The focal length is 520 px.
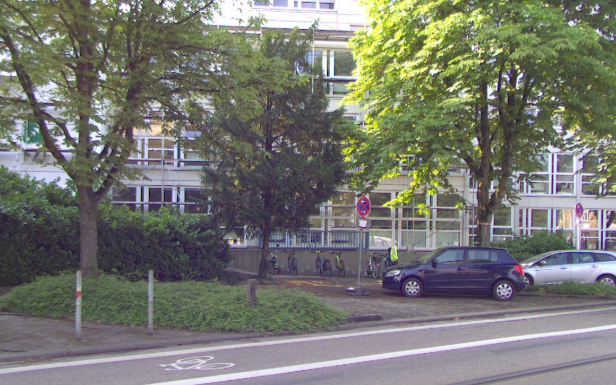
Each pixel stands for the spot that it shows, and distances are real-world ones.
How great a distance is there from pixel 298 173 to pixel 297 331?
8.36 m

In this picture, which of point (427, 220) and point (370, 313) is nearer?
point (370, 313)

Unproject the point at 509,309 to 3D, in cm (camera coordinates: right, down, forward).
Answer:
(470, 268, 1297)

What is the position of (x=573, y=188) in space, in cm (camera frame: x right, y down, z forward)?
(1875, -16, 4079)

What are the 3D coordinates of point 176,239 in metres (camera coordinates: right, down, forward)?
(-4.16, 1.42, 16.06)

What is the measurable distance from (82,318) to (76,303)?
1410 millimetres

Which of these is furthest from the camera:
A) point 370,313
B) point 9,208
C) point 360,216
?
point 360,216

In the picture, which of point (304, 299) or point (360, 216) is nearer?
point (304, 299)

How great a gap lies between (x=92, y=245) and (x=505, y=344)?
10876 millimetres

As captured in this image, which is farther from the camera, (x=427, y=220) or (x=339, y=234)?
(x=427, y=220)

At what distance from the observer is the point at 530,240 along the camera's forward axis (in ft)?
108

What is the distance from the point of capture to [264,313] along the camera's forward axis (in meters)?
9.59

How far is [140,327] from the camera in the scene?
8.22 metres

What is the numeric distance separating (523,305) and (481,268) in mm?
2559

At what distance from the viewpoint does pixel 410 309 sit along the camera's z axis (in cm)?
1217

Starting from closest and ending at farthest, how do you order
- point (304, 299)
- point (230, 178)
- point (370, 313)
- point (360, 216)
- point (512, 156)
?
point (304, 299) → point (370, 313) → point (230, 178) → point (512, 156) → point (360, 216)

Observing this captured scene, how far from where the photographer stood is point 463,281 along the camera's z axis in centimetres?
1628

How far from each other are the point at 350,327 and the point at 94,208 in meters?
9.68

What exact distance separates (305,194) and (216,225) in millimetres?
3174

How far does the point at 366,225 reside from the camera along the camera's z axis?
85.8 ft

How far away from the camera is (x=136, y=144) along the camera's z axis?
1119 cm

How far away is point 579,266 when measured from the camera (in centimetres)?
2041

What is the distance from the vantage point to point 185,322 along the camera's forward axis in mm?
9005
